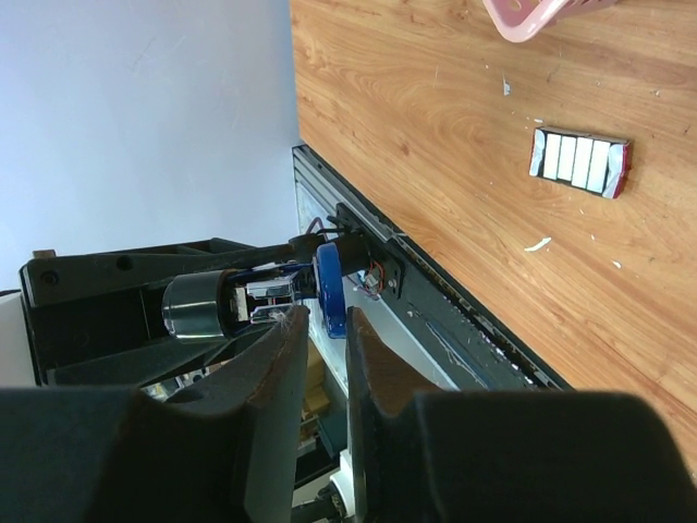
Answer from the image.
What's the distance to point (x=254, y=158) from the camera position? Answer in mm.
843

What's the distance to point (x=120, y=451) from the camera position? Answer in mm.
30

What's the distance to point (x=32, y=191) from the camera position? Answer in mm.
690

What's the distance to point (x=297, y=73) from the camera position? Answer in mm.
739

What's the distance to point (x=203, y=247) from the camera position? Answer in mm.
256

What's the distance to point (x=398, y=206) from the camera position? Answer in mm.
574

